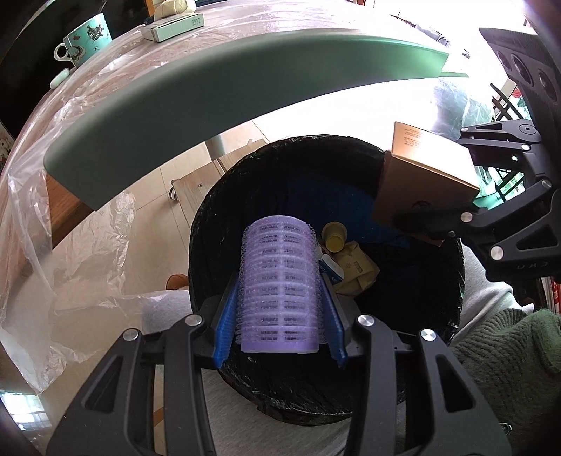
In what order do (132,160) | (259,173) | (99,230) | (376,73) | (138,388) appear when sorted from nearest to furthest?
(138,388)
(132,160)
(376,73)
(259,173)
(99,230)

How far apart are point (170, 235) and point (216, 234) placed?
2.447ft

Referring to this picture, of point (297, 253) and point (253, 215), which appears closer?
point (297, 253)

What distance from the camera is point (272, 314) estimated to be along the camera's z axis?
0.084 m

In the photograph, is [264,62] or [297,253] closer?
[264,62]

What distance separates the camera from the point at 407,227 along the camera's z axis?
0.376ft

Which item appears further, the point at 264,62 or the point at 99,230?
the point at 99,230

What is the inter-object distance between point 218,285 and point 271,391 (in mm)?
94

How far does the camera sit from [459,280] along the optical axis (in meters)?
0.137

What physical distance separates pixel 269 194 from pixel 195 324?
0.515ft

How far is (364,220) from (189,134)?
9.10 inches

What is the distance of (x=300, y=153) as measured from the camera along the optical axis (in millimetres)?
191

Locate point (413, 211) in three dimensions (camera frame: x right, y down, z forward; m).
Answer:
(0.080, -0.010, 0.110)

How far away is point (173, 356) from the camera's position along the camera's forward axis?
0.182ft

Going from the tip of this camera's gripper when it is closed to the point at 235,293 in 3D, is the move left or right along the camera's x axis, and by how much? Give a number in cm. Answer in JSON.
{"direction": "left", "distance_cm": 2.1}

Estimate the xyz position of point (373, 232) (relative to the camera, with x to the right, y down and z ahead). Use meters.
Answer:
(0.123, 0.005, 0.258)

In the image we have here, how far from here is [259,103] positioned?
0.077 metres

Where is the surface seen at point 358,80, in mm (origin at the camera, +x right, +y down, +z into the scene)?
(44, -81, 92)

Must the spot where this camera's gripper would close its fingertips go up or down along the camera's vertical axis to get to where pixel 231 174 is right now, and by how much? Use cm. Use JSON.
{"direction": "up", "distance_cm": 7.8}

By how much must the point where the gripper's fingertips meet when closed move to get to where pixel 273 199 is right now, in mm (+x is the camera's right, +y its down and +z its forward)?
(-5, -64, 87)

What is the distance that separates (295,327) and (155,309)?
213 millimetres

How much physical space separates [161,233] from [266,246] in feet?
2.792

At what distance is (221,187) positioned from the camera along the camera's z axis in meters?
0.163

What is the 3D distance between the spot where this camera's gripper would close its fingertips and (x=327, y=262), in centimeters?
10.8

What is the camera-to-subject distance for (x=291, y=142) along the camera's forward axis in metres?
0.180

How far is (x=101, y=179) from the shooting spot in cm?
5.9

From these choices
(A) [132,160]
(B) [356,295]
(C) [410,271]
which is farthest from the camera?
(B) [356,295]
